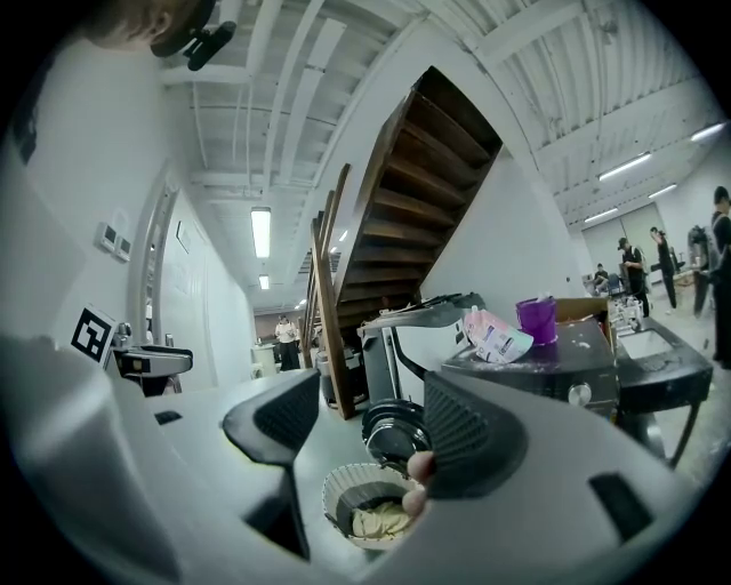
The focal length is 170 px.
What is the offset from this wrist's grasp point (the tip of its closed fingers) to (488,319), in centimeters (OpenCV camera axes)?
(44.4, 6.1, 46.0)

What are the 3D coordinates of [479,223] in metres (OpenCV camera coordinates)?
(1.179, -0.713, 1.636)

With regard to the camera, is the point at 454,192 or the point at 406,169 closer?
the point at 406,169

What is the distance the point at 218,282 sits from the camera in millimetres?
2079

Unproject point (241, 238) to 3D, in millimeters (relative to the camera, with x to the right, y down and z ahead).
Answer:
(-2122, -830, 2387)

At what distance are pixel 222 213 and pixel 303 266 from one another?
7.387ft

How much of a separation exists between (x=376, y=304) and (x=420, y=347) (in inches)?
57.77

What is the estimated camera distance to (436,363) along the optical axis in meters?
0.845

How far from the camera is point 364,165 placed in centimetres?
128.1

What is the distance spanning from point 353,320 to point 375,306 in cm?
34.9

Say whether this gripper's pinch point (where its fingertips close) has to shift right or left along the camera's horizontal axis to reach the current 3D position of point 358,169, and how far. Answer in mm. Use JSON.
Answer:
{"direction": "left", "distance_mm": 105}

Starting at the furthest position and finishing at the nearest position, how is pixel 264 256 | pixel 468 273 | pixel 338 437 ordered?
pixel 264 256 → pixel 468 273 → pixel 338 437

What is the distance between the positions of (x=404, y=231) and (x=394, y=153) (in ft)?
2.371

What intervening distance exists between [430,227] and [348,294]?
3.907 ft

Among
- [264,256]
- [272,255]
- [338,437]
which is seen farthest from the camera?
[272,255]

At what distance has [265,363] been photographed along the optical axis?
3623mm

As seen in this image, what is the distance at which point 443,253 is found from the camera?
204.6 cm

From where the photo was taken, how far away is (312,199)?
5.426 feet

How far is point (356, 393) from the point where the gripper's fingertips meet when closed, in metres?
2.271

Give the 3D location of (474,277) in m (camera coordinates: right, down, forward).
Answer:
(1.154, -0.129, 1.752)

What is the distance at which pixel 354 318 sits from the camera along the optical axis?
91.31 inches

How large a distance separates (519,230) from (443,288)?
1.089m

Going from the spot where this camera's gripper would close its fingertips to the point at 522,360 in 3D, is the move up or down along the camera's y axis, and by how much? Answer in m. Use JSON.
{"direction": "down", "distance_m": 0.182}

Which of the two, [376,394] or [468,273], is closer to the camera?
[376,394]

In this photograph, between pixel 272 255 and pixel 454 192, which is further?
pixel 272 255

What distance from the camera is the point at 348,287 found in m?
1.949

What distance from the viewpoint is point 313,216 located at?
1.957 metres
